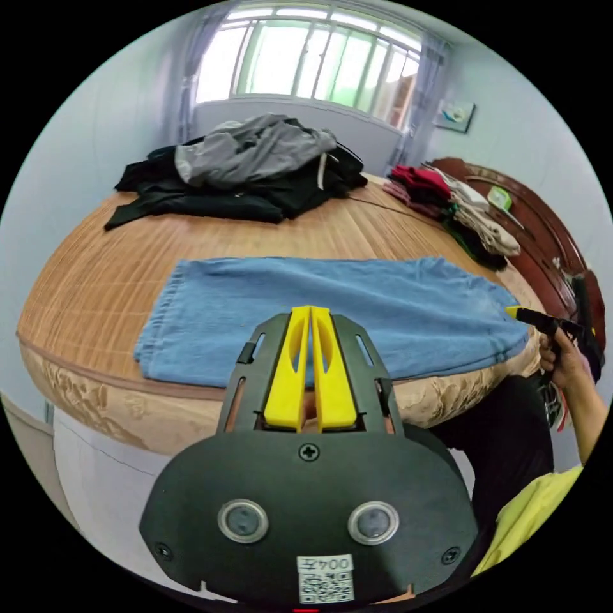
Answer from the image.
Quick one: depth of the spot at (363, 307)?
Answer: About 41.9cm
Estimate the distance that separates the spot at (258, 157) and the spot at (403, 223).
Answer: About 93.2cm
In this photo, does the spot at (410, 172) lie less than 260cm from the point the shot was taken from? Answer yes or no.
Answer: Yes
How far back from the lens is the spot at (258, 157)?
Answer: About 66.3cm
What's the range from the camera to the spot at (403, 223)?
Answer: About 98.4cm
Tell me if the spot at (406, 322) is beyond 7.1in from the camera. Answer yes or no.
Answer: Yes
